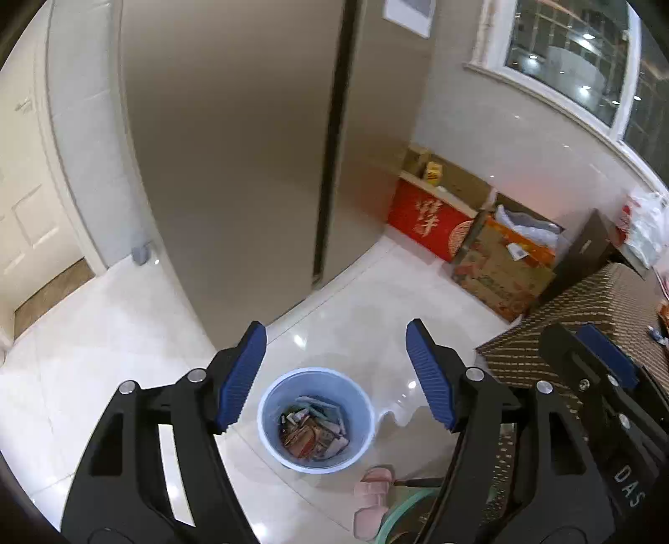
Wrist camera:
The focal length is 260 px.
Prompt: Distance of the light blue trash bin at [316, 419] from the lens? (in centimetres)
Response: about 61.3 centimetres

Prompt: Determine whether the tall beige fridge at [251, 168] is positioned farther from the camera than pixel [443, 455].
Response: no

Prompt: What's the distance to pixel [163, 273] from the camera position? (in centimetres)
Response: about 91.5 centimetres

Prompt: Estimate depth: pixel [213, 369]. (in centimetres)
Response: about 8.5 centimetres

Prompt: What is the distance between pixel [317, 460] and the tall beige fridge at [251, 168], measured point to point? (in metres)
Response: about 0.704 metres

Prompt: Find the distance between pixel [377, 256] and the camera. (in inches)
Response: about 46.2 inches

